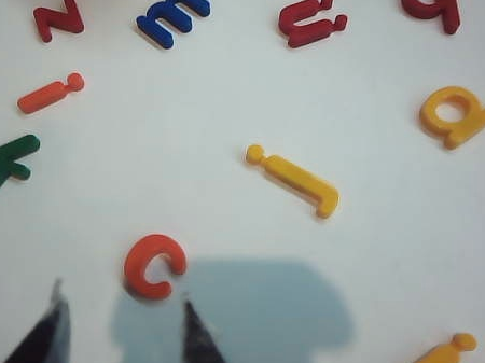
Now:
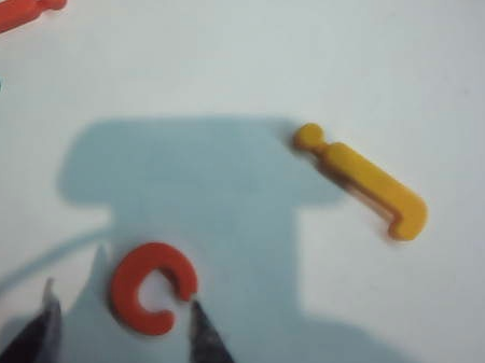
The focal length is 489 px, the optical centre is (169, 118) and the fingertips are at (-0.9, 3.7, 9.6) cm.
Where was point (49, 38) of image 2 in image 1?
[73, 109]
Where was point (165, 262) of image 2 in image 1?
[162, 248]
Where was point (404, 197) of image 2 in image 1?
[322, 187]
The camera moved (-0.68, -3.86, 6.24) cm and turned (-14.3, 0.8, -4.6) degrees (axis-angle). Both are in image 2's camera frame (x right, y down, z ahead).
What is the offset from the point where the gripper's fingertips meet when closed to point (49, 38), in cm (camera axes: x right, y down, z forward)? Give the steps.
Same point in image 1: (73, 109)
Lens distortion: small
Corrected for the turn = (73, 109) rotated by (14.3, -0.8, 4.6) degrees = (68, -25)
Disparity in y = -25 - 38 = -63 px
Pixels from centre = -25 - 118 = -143 px
Depth = (focal length * move down - pixels from centre * move ahead) / disparity = (489 * (-3.86) - (-143) * 6.24) / (-63) = (-1887.54 - (-892.32)) / (-63) = -995.22 / (-63) = 15.8 cm
Right of the camera = (x - centre x) * depth / focal length = (49 - 169) * 15.8 / 489 = -3.9 cm
Down from the camera = (y - centre y) * depth / focal length = (38 - 118) * 15.8 / 489 = -2.6 cm
Offset = (right, down, depth) - fingertips = (-3.9, -2.6, 15.8) - (-0.9, 3.7, 9.6) = (-3.0, -6.3, 6.2) cm
Between the fingers? no
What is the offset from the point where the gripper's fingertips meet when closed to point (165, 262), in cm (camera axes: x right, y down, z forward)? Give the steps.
Same point in image 1: (162, 248)
Lens distortion: small
Corrected for the turn = (162, 248) rotated by (14.3, -0.8, 4.6) degrees = (150, 122)
Disparity in y = 122 - 262 = -140 px
Pixels from centre = 122 - 118 = 4 px
Depth = (focal length * move down - pixels from centre * move ahead) / disparity = (489 * (-3.86) - 4 * 6.24) / (-140) = (-1887.54 - 24.96) / (-140) = -1912.5 / (-140) = 13.7 cm
Right of the camera = (x - centre x) * depth / focal length = (165 - 169) * 13.7 / 489 = -0.1 cm
Down from the camera = (y - centre y) * depth / focal length = (262 - 118) * 13.7 / 489 = 4.0 cm
Offset = (right, down, depth) - fingertips = (-0.1, 4.0, 13.7) - (-0.9, 3.7, 9.6) = (0.8, 0.3, 4.1) cm
Between the fingers? no
